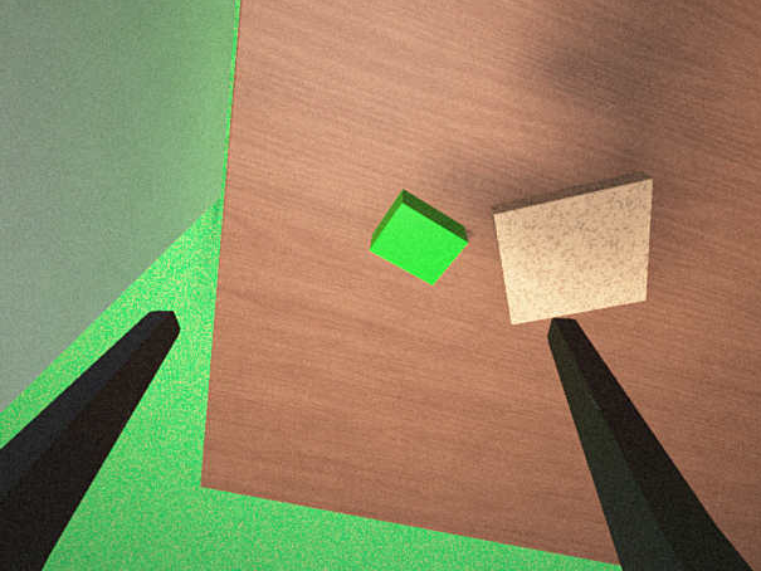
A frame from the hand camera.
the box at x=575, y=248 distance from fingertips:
318 mm
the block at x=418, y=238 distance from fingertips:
259 mm
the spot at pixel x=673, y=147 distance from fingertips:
353 mm
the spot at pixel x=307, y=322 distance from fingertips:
367 mm
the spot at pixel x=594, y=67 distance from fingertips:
307 mm
